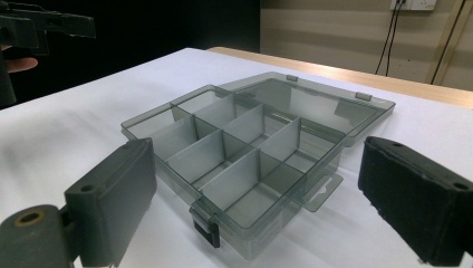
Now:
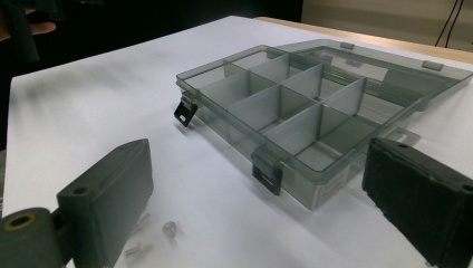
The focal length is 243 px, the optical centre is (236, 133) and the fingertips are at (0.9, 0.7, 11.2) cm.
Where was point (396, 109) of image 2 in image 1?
[329, 146]
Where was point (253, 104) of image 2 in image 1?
[196, 151]
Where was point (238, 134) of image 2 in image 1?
[178, 186]
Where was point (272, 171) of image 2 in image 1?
[208, 226]
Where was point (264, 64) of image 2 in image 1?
[209, 106]
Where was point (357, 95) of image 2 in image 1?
[295, 134]
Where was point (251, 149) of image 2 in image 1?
[190, 202]
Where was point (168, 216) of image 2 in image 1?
out of view
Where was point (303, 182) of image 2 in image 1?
[237, 236]
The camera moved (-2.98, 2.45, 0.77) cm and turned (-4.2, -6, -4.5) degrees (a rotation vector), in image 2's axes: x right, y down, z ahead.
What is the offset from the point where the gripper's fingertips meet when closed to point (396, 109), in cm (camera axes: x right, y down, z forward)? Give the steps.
In image 1: (329, 146)
Lens distortion: small
Corrected for the turn = (329, 146) rotated by (4.2, 6, 4.5) degrees = (359, 137)
Parallax in x = 359 - 396 = -37 px
Pixels from centre = 359 - 236 = 123 px
Depth = (focal length × move right - pixels from centre × move ahead) / parallax = (243 × (-2.98) - 123 × 0.77) / (-37) = (-724.14 - 94.71) / (-37) = -818.85 / (-37) = 22.1 cm
Right of the camera = (x - centre x) × depth / focal length = (396 - 236) × 22.1 / 243 = 14.6 cm
Down from the camera = (y - centre y) × depth / focal length = (109 - 133) × 22.1 / 243 = -2.2 cm
Offset = (right, down, depth) - fingertips = (14.6, -2.2, 22.1) - (0.9, 0.7, 11.2) = (13.7, -2.9, 10.9) cm
Between the fingers? no
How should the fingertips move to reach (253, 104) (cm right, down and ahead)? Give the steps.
In image 1: (196, 151)
Lens distortion: small
Corrected for the turn = (196, 151) rotated by (4.2, 6, 4.5) degrees = (221, 131)
Parallax in x = 221 - 253 = -32 px
Pixels from centre = 221 - 236 = -15 px
Depth = (focal length × move right - pixels from centre × move ahead) / parallax = (243 × (-2.98) - (-15) × 0.77) / (-32) = (-724.14 - (-11.55)) / (-32) = -712.59 / (-32) = 22.3 cm
Right of the camera = (x - centre x) × depth / focal length = (253 - 236) × 22.3 / 243 = 1.6 cm
Down from the camera = (y - centre y) × depth / focal length = (104 - 133) × 22.3 / 243 = -2.7 cm
Offset = (right, down, depth) - fingertips = (1.6, -2.7, 22.3) - (0.9, 0.7, 11.2) = (0.7, -3.4, 11.1) cm
Between the fingers? no
